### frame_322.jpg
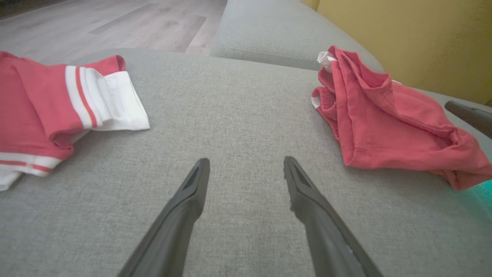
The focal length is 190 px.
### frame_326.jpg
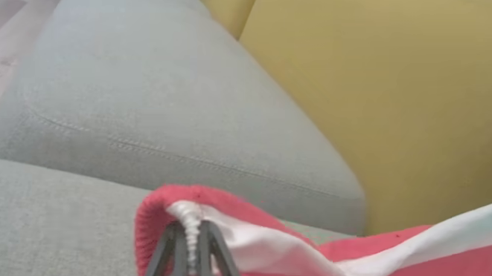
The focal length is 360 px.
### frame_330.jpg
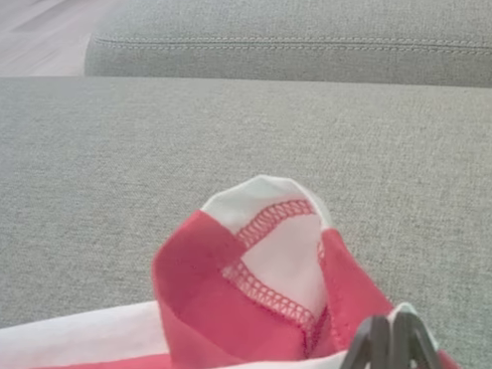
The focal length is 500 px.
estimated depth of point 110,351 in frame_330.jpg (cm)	14.4
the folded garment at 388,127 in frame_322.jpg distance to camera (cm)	16.8
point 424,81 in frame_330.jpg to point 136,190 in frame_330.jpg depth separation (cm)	20.8
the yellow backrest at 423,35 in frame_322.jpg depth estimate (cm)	50.8
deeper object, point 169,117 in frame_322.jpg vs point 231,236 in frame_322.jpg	point 169,117 in frame_322.jpg
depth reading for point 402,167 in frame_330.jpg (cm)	20.6
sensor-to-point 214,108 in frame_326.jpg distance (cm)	54.1
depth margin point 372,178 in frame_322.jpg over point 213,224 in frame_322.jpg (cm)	4.3
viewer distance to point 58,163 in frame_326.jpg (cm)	37.6
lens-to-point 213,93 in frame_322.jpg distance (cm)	24.8
